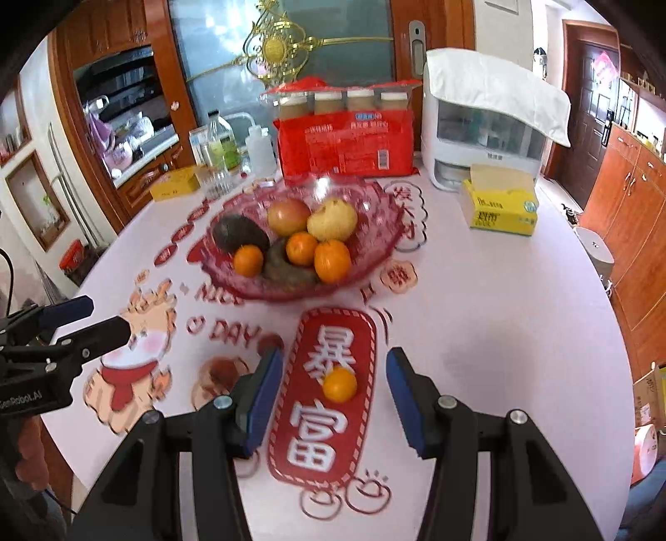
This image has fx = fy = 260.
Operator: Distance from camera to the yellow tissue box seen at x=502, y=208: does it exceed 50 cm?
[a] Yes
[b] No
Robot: b
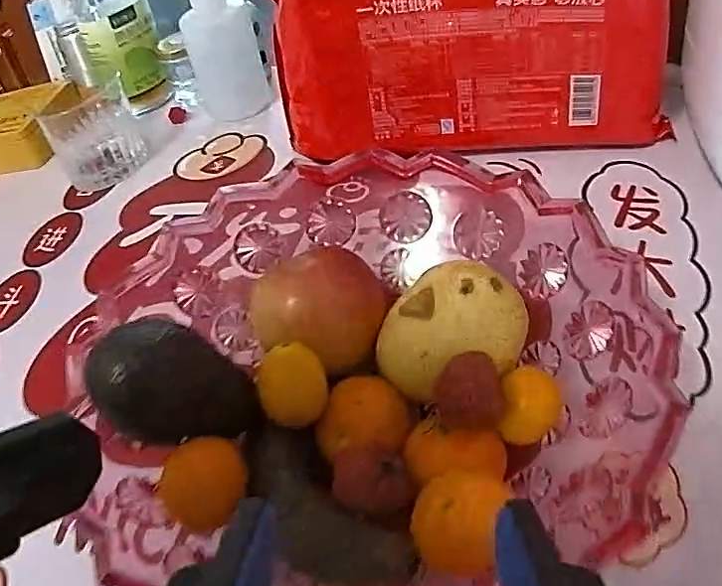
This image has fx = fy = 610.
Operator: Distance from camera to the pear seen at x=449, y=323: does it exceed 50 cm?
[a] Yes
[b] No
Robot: b
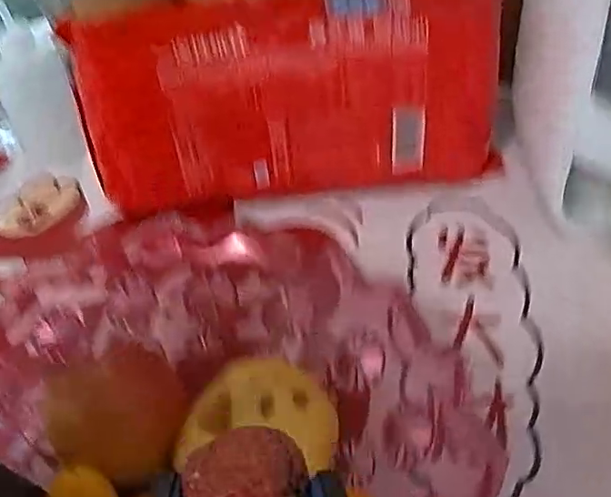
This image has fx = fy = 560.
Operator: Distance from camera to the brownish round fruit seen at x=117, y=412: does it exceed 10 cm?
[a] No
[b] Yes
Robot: b
